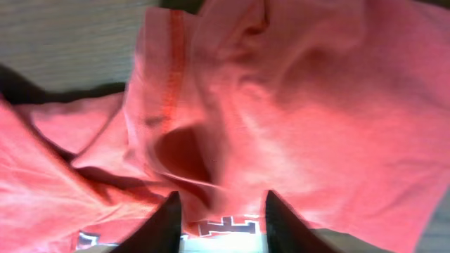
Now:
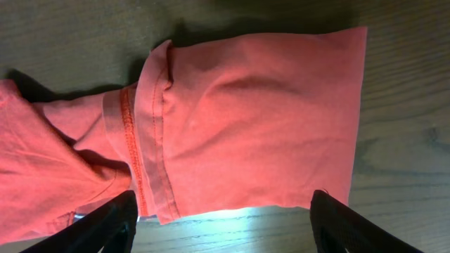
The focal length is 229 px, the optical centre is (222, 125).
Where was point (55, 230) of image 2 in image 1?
[57, 250]
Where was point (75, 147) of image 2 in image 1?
[74, 164]
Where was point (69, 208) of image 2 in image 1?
[72, 230]
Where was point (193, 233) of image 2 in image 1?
out of view
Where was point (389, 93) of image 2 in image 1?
out of view
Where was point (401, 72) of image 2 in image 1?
out of view
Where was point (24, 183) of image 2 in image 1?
[16, 200]
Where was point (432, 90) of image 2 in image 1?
out of view
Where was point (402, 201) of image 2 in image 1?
out of view
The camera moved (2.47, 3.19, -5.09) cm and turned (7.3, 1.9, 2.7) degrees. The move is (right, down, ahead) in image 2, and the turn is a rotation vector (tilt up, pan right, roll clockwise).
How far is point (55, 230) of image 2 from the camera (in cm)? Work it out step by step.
Same point in image 1: (57, 250)
Lens distortion: small
With the camera's turn undone = (57, 250) rotated by (-7.3, -1.9, -2.7) degrees = (37, 304)
Parallax in y = 304 - 230 = 74 px
Pixels from centre = 304 - 125 = 179 px
Depth = (focal length × move down - pixels from centre × move ahead) / parallax = (229 × 3.19 - 179 × (-5.09)) / 74 = (730.51 - (-911.11)) / 74 = 1641.62 / 74 = 22.2 cm
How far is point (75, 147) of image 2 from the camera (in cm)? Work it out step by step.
Same point in image 1: (74, 164)
Lens distortion: small
With the camera's turn undone = (74, 164) rotated by (-7.3, -1.9, -2.7) degrees = (61, 204)
Parallax in y = 204 - 147 = 57 px
Pixels from centre = 204 - 125 = 79 px
Depth = (focal length × move down - pixels from centre × move ahead) / parallax = (229 × 3.19 - 79 × (-5.09)) / 57 = (730.51 - (-402.11)) / 57 = 1132.62 / 57 = 19.9 cm
